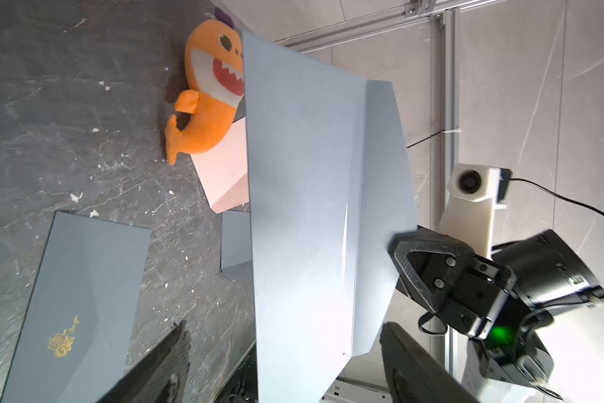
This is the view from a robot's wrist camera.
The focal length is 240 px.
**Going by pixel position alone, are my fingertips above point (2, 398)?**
yes

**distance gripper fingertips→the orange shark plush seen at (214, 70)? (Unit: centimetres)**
37.8

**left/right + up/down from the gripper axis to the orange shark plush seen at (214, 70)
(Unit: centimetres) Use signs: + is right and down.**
-10.9, -9.4

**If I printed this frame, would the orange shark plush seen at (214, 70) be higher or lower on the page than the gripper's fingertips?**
higher

